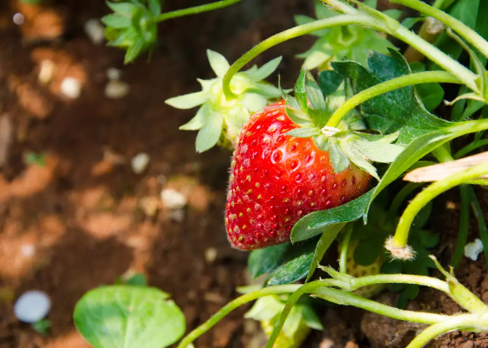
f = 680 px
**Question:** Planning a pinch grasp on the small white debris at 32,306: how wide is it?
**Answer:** about 1.1 cm

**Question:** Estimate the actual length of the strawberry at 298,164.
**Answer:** about 4.0 cm

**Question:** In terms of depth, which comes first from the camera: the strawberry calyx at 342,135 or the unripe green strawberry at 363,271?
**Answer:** the strawberry calyx

